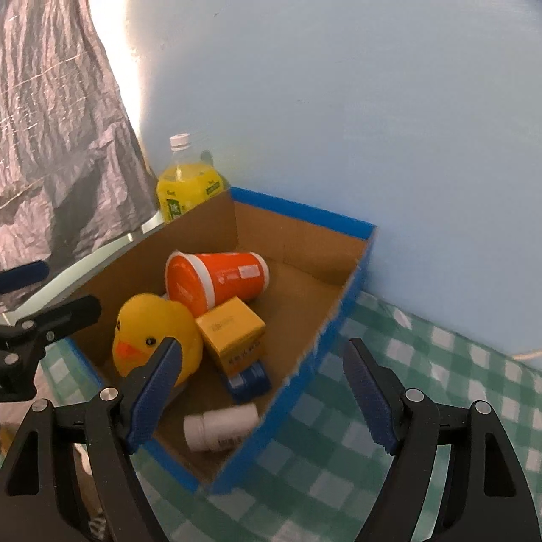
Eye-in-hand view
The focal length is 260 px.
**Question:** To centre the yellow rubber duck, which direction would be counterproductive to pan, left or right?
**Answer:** right

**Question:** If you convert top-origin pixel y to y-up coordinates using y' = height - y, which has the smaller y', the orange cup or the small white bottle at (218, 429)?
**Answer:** the small white bottle

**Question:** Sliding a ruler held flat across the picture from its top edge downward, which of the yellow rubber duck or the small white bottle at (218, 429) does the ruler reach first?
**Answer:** the yellow rubber duck

